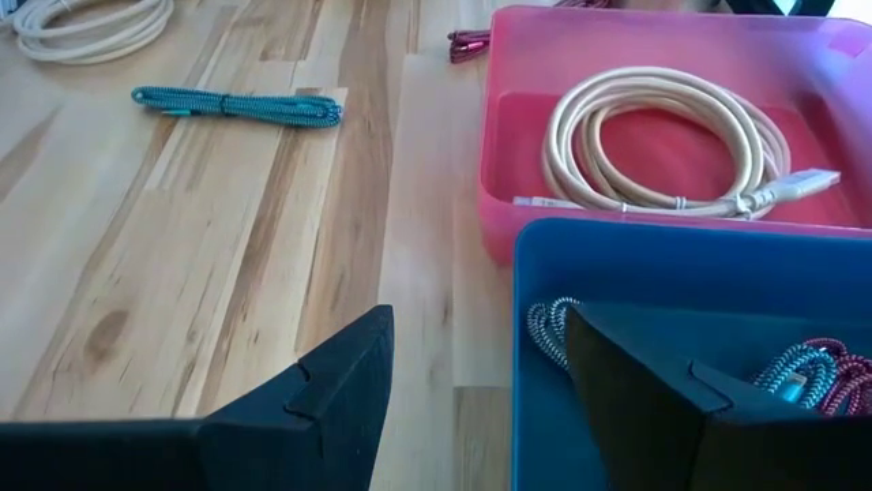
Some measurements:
How far do I shift left or right to line up with the coil located at (664, 150)? Answer in a sentence.
My estimate is 5.9 inches right.
remaining gripper advance to the coil located at (664, 150)? Tell me briefly.
9.2 inches.
